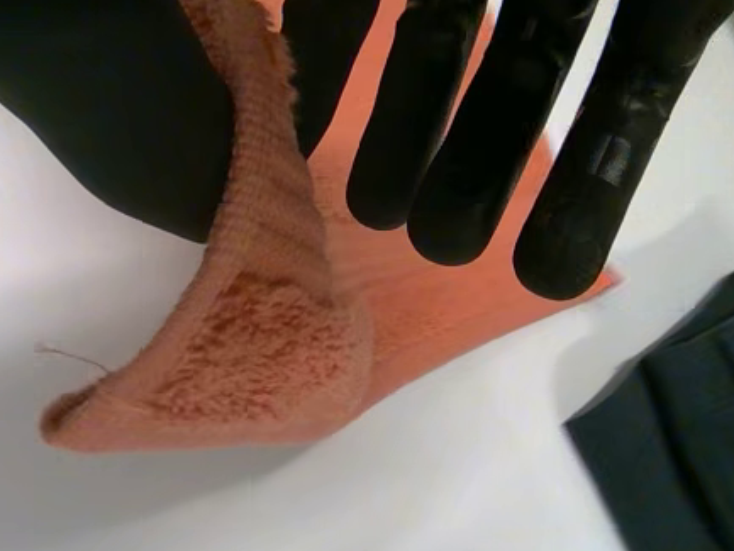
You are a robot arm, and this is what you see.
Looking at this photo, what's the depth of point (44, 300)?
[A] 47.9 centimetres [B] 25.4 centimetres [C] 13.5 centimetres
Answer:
B
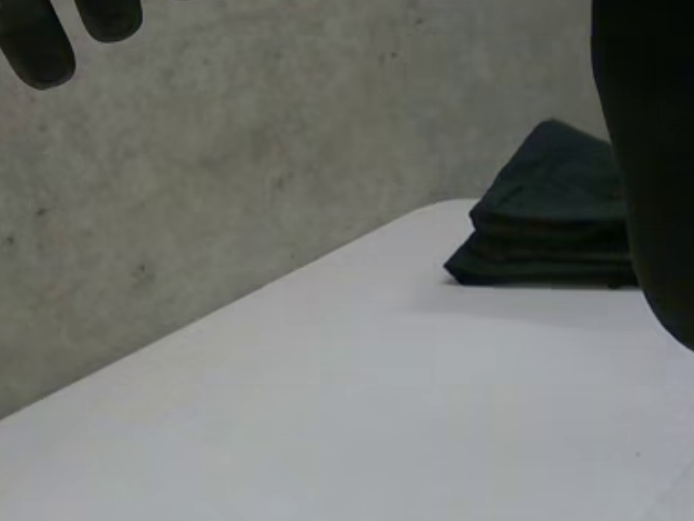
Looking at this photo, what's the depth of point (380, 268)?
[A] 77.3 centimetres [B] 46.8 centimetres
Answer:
A
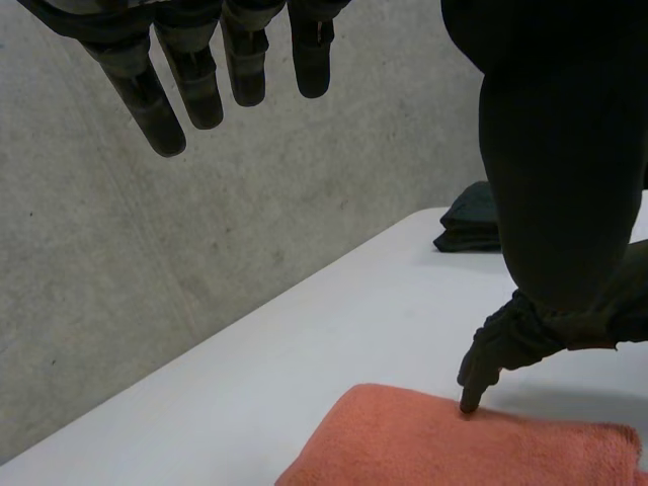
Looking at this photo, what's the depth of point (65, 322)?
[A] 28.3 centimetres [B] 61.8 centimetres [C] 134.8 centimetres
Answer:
B
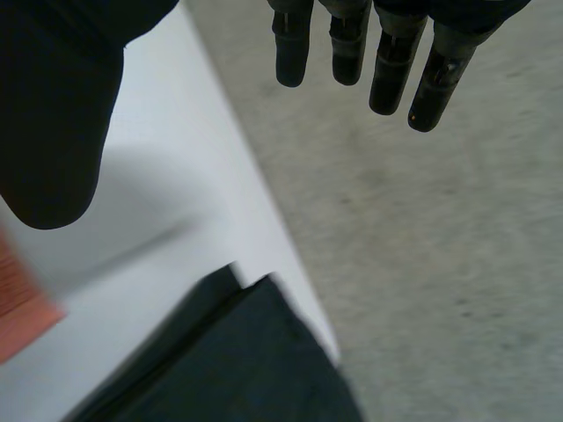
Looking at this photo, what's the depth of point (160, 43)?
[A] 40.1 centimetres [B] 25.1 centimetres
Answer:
A
